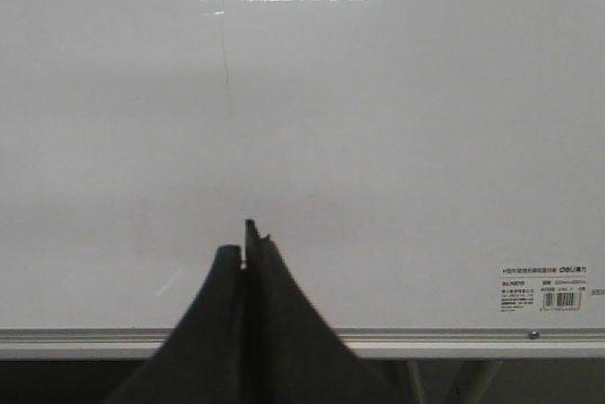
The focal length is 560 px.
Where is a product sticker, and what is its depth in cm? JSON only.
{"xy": [543, 291], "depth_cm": 31.5}
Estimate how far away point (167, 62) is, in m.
0.297
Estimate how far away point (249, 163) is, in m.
0.306
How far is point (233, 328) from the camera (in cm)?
8.1
